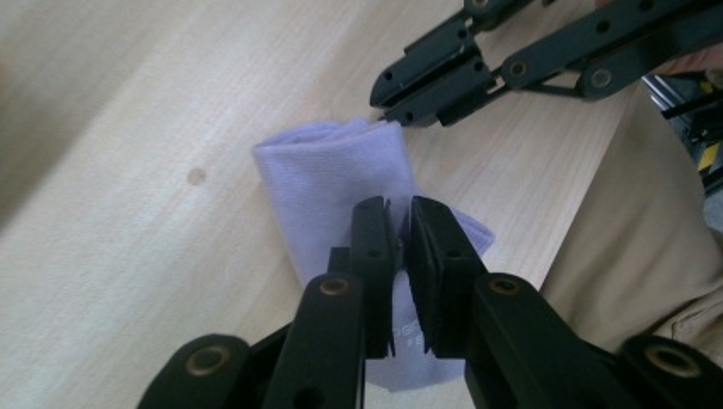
- nearer item, the spot at pixel x=684, y=29 vs the spot at pixel x=159, y=229: The spot at pixel x=684, y=29
- nearer item, the spot at pixel x=669, y=171 vs the spot at pixel x=343, y=237: The spot at pixel x=343, y=237
- nearer item, the spot at pixel x=556, y=167 vs the spot at pixel x=254, y=97: The spot at pixel x=254, y=97
